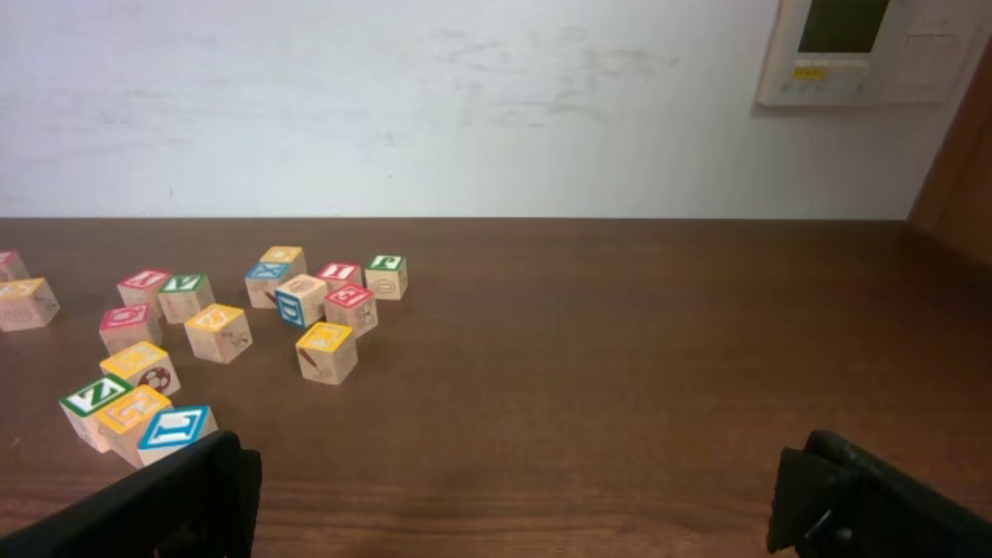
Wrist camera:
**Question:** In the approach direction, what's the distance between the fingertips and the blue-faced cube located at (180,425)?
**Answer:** Still 15.0 cm.

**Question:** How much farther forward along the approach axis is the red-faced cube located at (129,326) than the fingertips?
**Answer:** That'd be 24.5 cm.

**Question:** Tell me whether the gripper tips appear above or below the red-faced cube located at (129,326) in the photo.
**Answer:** In the photo, the gripper tips are below the red-faced cube located at (129,326).

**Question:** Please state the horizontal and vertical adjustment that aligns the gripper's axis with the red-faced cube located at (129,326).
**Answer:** To line the gripper up with the red-faced cube located at (129,326) in its own frame, it should move 26.8 cm to the left and 11.3 cm down.

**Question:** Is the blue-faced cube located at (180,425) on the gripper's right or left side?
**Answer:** For the blue-faced cube located at (180,425), it's left.

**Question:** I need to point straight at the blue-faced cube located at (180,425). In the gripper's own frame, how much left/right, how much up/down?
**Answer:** Aligning the claw with the blue-faced cube located at (180,425) in the end effector's frame takes 17.8 cm to the left and 12.3 cm down.

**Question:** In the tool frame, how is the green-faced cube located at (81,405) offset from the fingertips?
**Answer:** The gripper should go 24.6 cm to the left, 12.1 cm down and 16.5 cm forward.

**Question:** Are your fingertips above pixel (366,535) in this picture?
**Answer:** Yes.

